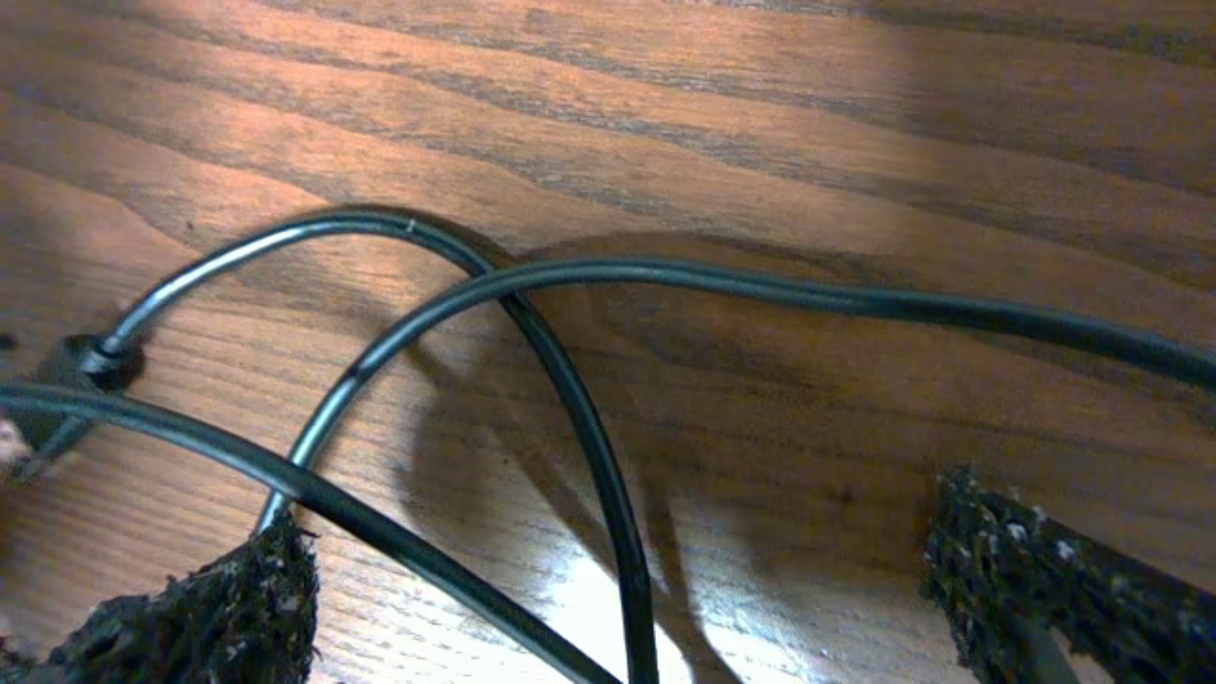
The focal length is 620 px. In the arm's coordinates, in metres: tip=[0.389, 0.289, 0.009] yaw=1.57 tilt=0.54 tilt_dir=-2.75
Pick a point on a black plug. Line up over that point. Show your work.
Black plug: at (78, 367)
Going straight down, the gripper lands at: (617, 544)
Error right in the picture ≈ -0.113 m
Error up in the picture ≈ 0.030 m
Picture right, in the arm's axes = (cos(yaw), sin(yaw)) = (cos(1.57), sin(1.57)) = (0.001, 1.000)
Picture up, in the arm's axes = (-sin(yaw), cos(yaw)) = (-1.000, 0.001)
Move = error right × picture right + error up × picture up = -0.113 × (0.001, 1.000) + 0.030 × (-1.000, 0.001) = (-0.030, -0.113) m
New position = tip + move = (0.389, 0.289) + (-0.030, -0.113) = (0.359, 0.176) m
Distance to move = √((-0.030)² + (-0.113)²) = 0.117 m
Lined up already (within 0.02 m)? 0.117 ≥ 0.02, so no
